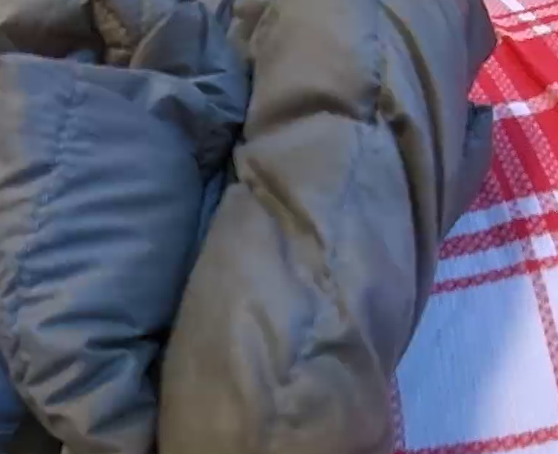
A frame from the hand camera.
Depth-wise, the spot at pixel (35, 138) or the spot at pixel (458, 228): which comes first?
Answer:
The spot at pixel (35, 138) is closer.
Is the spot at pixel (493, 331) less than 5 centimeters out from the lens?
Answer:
No.
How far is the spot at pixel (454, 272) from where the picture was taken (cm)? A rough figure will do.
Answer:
Close to 12 centimeters.
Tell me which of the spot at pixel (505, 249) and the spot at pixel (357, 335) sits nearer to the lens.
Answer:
The spot at pixel (357, 335) is closest.
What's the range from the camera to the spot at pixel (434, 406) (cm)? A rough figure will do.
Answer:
That's 10 centimeters.
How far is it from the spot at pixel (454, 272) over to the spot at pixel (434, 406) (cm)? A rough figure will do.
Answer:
Roughly 4 centimeters.
